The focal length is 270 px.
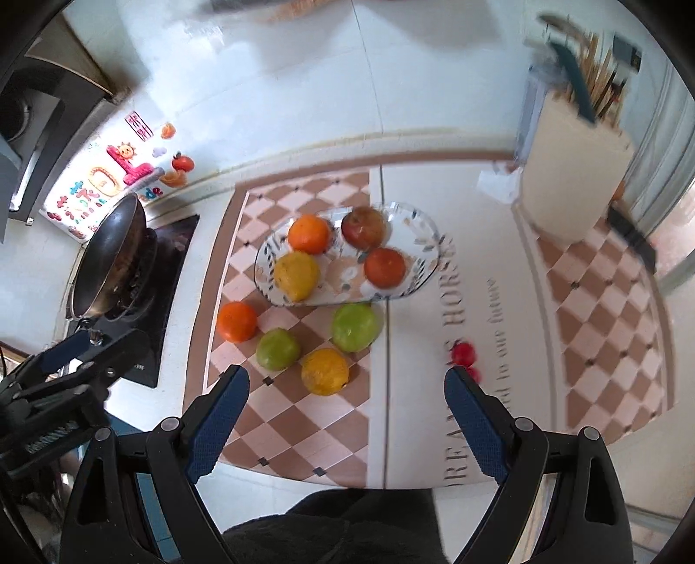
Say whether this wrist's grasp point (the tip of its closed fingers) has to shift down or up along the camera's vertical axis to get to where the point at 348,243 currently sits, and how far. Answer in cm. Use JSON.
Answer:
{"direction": "up", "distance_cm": 11.0}

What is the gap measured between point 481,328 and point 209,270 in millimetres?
477

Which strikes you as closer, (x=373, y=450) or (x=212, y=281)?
(x=373, y=450)

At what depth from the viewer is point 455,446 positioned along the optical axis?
10.59 inches

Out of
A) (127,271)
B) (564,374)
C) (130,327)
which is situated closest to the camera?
(564,374)

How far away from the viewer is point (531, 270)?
32.8 centimetres

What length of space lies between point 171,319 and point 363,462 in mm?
433

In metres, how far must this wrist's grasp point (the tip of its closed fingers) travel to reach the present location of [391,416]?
0.215

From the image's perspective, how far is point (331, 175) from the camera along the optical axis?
49.1 centimetres

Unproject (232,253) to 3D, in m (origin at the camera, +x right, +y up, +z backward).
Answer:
(-0.213, 0.078, -0.471)

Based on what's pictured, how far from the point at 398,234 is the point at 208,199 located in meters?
0.478

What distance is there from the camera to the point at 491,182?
1.276 feet

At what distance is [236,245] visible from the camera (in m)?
0.477

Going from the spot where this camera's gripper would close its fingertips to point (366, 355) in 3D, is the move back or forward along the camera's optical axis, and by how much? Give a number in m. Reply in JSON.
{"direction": "forward", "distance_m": 0.213}

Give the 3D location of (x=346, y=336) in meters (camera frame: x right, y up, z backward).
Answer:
(0.001, -0.049, -0.309)

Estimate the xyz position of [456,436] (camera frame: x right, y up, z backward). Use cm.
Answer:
(13.4, -17.2, -27.4)

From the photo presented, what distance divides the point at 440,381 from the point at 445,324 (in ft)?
0.244

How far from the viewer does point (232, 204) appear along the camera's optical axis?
1.744 feet

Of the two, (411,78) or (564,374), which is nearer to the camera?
(564,374)

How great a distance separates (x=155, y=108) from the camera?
1.080 feet

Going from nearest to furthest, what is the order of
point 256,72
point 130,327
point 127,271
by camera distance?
point 256,72, point 127,271, point 130,327

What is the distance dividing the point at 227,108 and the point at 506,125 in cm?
53.3

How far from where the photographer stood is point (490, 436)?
6.7 centimetres

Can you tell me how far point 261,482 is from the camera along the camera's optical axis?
3.257 ft

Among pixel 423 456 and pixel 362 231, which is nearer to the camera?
pixel 423 456

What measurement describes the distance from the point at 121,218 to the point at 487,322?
30.94 inches

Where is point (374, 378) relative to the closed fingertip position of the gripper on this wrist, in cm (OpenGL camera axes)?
(3.6, -6.9, -19.9)
